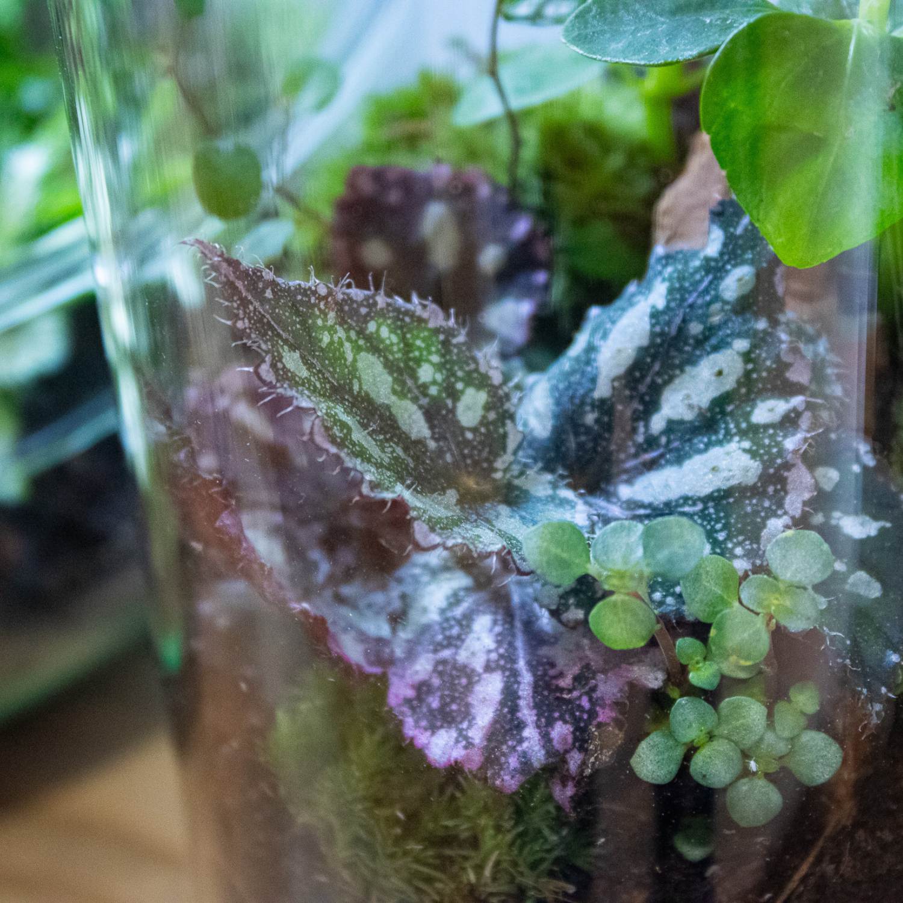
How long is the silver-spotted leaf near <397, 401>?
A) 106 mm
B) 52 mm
B) 52 mm
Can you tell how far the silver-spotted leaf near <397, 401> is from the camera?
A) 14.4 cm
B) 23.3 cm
A) 14.4 cm
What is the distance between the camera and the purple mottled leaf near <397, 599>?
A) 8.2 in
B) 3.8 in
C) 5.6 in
C) 5.6 in
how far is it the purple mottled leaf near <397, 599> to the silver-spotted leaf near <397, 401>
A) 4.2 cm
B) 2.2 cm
B) 2.2 cm
